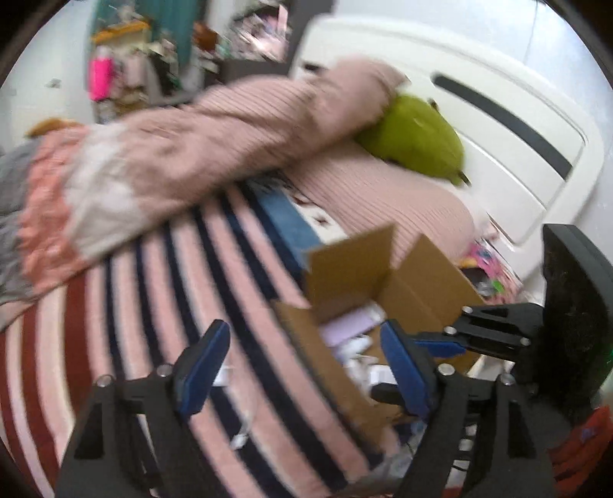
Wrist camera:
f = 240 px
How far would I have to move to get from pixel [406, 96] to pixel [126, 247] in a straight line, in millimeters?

814 millimeters

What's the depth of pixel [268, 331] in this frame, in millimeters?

333 millimeters

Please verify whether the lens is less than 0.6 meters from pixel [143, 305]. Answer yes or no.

yes

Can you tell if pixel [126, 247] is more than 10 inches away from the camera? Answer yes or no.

yes

